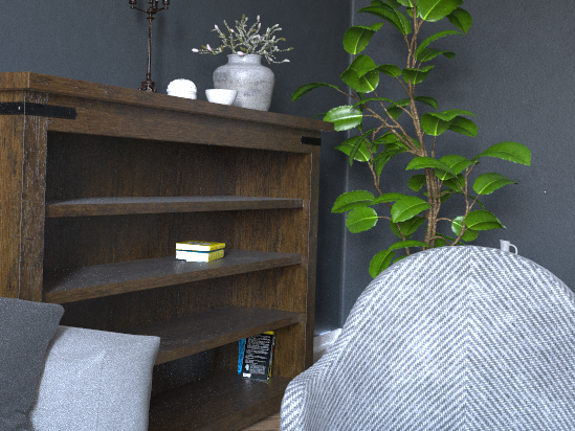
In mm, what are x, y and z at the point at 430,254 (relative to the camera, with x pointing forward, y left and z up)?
(1908, -289, -79)

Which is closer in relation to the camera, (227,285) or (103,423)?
(103,423)

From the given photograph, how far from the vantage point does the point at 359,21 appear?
5.25 metres

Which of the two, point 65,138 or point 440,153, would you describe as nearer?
point 65,138

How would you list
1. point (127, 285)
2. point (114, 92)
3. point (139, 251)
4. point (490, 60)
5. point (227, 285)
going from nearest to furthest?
1. point (114, 92)
2. point (127, 285)
3. point (139, 251)
4. point (227, 285)
5. point (490, 60)

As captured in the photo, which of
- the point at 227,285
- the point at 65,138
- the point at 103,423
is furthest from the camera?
the point at 227,285

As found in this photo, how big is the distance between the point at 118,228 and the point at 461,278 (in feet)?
5.45

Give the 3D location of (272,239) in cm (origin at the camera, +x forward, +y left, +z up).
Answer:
(397, 6, -10)

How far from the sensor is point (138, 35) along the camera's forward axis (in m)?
3.39

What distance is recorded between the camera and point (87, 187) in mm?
3084

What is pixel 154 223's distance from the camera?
3468 millimetres

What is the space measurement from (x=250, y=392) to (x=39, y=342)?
1.92 metres

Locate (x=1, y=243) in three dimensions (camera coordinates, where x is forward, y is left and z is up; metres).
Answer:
(2.27, 0.71, -0.07)

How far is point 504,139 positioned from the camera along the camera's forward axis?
4.93 m

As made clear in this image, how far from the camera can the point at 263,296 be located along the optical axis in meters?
3.99

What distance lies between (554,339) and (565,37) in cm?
333

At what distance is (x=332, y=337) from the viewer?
17.2 ft

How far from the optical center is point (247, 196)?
4.01 metres

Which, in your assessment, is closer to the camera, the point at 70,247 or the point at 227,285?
the point at 70,247

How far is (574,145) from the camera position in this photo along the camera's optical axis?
15.7 feet

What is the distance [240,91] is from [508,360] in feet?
6.27

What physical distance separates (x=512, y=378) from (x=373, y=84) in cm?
232

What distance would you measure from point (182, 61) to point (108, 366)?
205 cm
